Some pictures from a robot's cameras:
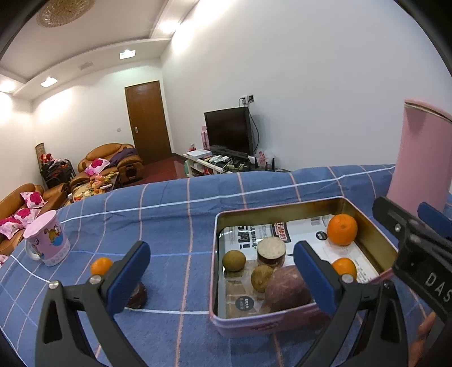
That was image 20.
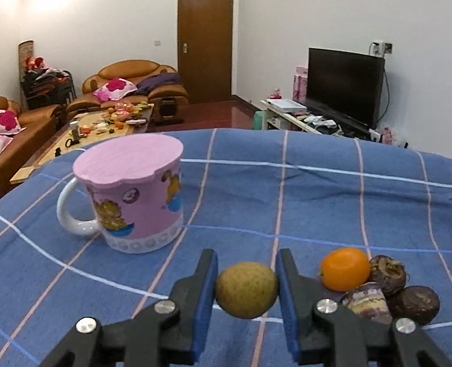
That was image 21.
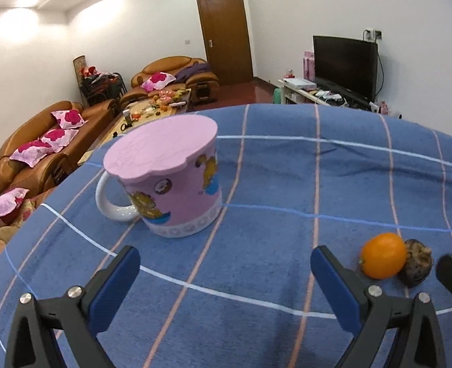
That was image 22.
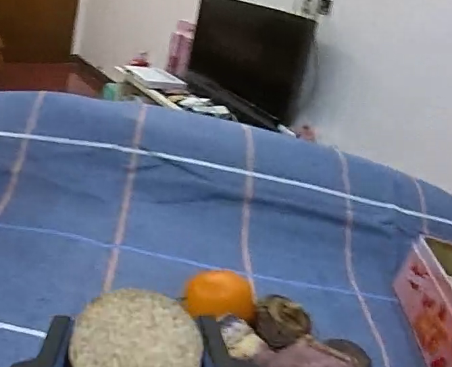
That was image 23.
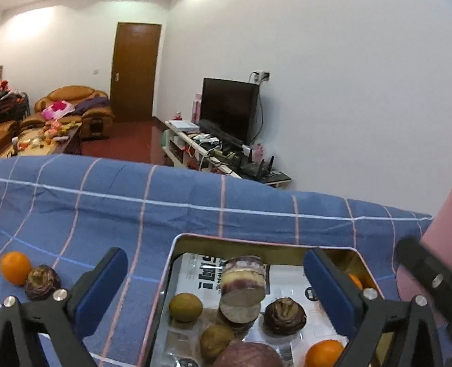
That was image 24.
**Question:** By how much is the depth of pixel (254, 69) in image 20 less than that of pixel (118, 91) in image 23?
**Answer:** 1.124 meters

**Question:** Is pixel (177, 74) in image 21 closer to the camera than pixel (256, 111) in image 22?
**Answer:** no

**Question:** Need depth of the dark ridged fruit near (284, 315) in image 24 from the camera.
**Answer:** 0.146 meters

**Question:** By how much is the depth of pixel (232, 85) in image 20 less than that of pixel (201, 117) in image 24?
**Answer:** 0.428 meters

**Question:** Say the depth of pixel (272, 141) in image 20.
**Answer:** 1.399 meters

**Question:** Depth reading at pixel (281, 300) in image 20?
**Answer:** 0.110 meters

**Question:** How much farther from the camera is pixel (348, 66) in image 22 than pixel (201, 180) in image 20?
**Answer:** 0.890 meters

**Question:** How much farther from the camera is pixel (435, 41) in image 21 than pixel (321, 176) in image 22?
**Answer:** 0.687 meters

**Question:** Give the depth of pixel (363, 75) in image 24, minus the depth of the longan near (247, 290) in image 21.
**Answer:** 0.717 meters

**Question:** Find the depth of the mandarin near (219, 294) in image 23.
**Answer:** 0.209 meters

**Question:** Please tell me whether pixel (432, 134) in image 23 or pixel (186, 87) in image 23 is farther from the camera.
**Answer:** pixel (186, 87) in image 23

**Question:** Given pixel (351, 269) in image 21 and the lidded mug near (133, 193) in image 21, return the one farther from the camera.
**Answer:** the lidded mug near (133, 193) in image 21

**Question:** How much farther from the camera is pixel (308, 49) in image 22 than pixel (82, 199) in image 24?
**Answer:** 1.613 meters

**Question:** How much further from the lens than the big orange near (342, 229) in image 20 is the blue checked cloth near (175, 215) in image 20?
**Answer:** 0.093 meters

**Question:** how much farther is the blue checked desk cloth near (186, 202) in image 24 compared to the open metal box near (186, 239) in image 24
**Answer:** 0.046 meters

